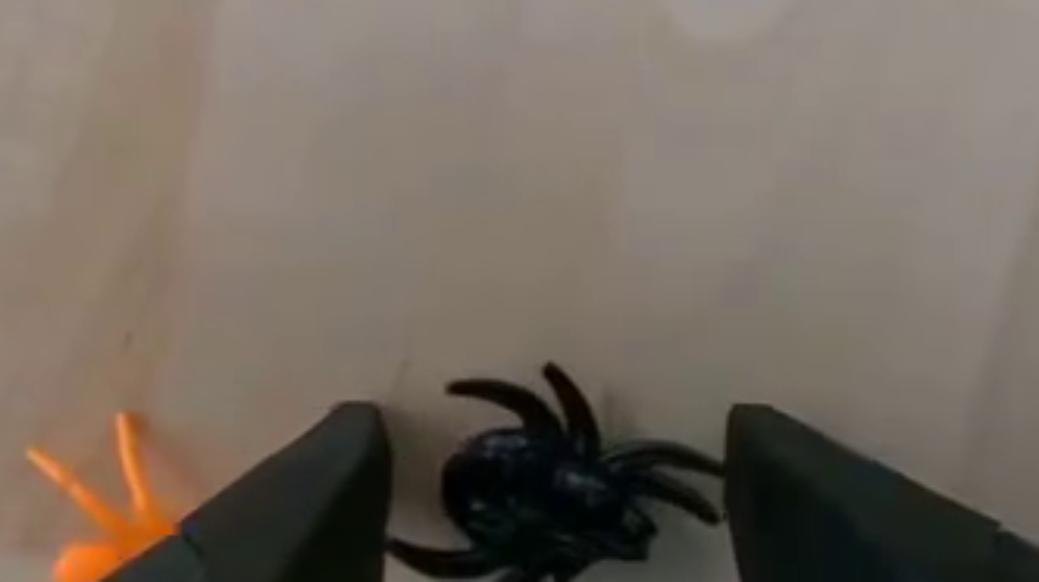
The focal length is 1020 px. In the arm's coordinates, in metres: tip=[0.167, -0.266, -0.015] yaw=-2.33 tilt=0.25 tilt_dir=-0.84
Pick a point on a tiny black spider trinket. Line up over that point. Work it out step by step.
Tiny black spider trinket: pixel (546, 502)
Where the gripper would land: (572, 456)
Error right in the picture ≈ -0.003 m
Error up in the picture ≈ -0.004 m
Picture right, in the arm's axes = (cos(yaw), sin(yaw)) = (cos(-2.33), sin(-2.33)) = (-0.688, -0.725)
Picture up, in the arm's axes = (-sin(yaw), cos(yaw)) = (0.725, -0.688)
Move = error right × picture right + error up × picture up = -0.003 × (-0.688, -0.725) + (-0.004) × (0.725, -0.688) = (-0.001, 0.005) m
Target = tip + move = (0.167, -0.266) + (-0.001, 0.005) = (0.166, -0.261) m
Length of the move = √((-0.001)² + 0.005²) = 0.005 m
Lined up already (within 0.02 m)? 0.005 < 0.02, so yes
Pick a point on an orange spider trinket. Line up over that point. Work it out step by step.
Orange spider trinket: pixel (92, 536)
Where the gripper would land: (572, 456)
Error right in the picture ≈ -0.052 m
Error up in the picture ≈ -0.008 m
Picture right, in the arm's axes = (cos(yaw), sin(yaw)) = (cos(-2.33), sin(-2.33)) = (-0.688, -0.725)
Picture up, in the arm's axes = (-sin(yaw), cos(yaw)) = (0.725, -0.688)
Move = error right × picture right + error up × picture up = -0.052 × (-0.688, -0.725) + (-0.008) × (0.725, -0.688) = (0.030, 0.043) m
Target = tip + move = (0.167, -0.266) + (0.030, 0.043) = (0.197, -0.223) m
Length of the move = √(0.030² + 0.043²) = 0.052 m
Lined up already (within 0.02 m)? 0.052 ≥ 0.02, so no
